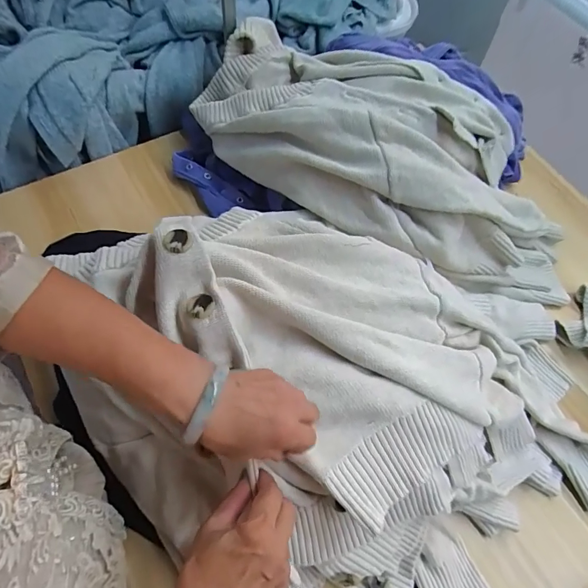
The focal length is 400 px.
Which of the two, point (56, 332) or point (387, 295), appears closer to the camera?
point (56, 332)

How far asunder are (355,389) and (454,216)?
11.89 inches

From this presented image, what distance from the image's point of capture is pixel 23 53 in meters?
0.669

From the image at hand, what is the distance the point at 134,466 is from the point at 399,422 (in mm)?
295

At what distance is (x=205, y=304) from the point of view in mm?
390

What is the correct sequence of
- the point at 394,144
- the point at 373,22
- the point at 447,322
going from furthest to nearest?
1. the point at 373,22
2. the point at 394,144
3. the point at 447,322

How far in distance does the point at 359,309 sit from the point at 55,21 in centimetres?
81.6

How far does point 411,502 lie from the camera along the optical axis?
1.378ft

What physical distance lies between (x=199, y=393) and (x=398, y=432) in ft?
0.707

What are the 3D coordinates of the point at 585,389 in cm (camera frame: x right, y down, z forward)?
(46.2, 15.2, 64.1)

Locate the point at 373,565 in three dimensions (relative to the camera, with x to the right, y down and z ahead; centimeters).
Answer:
(9.0, 30.9, 46.0)

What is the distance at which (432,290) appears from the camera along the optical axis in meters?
0.498

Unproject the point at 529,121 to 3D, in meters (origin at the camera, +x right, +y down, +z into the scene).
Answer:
(0.612, -0.448, 1.053)

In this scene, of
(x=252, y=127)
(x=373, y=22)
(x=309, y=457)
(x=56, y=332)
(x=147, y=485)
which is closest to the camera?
(x=56, y=332)

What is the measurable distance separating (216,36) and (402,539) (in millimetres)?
835

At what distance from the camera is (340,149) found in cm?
57.8

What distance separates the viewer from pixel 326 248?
494 mm

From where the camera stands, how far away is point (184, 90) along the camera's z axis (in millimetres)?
727

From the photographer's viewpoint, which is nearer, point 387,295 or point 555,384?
point 387,295

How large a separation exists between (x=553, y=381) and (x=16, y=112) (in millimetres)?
942

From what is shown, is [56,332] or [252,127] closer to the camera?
[56,332]

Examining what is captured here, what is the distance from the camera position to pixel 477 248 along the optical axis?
619 mm

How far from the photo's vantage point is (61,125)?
0.653m
